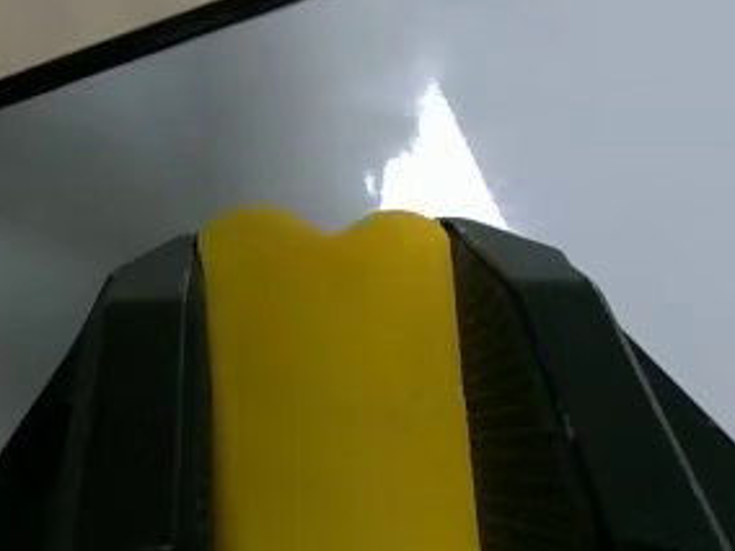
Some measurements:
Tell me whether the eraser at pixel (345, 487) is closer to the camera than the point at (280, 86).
yes
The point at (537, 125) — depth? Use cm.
13.0 centimeters
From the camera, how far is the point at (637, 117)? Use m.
0.129 meters
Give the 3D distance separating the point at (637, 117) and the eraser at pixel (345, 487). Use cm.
6.6 centimeters
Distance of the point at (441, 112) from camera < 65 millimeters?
no
